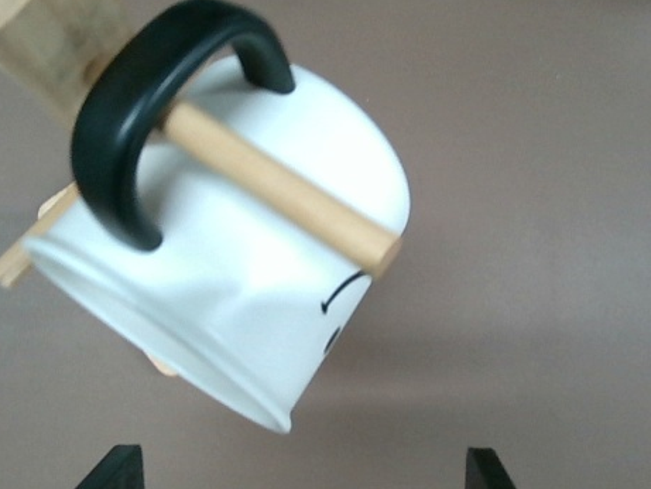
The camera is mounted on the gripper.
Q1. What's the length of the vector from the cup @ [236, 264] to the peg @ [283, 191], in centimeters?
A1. The distance is about 3.9 centimeters.

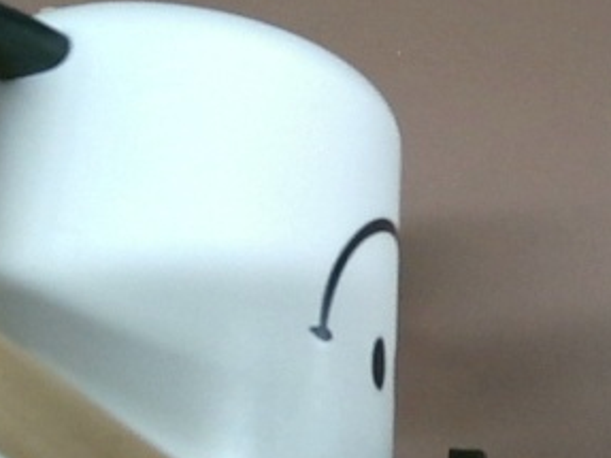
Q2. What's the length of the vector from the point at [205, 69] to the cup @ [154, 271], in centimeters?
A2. The distance is about 3.2 centimeters.

